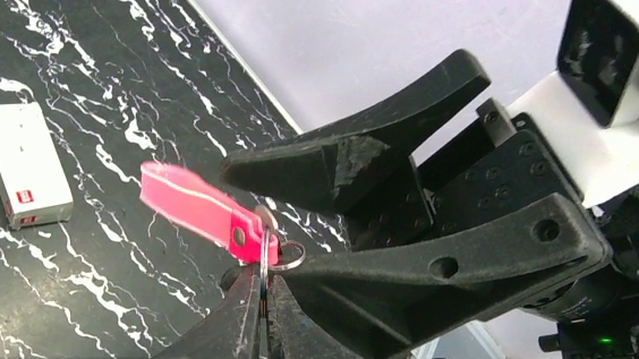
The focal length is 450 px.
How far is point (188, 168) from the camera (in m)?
0.554
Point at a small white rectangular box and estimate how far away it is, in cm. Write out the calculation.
Location: (25, 164)
Edge pixels: (5, 104), (45, 223)
Size in the image = sqrt((45 - 5)^2 + (223 - 104)^2) = 126 px
True size: about 11.9 cm
Depth = focal length * true size / size in the image = 450 * 11.9 / 126 = 42.5 cm
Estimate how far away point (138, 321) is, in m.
0.448
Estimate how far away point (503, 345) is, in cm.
78.5
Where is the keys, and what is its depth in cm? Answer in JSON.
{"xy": [270, 255], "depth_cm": 16.1}
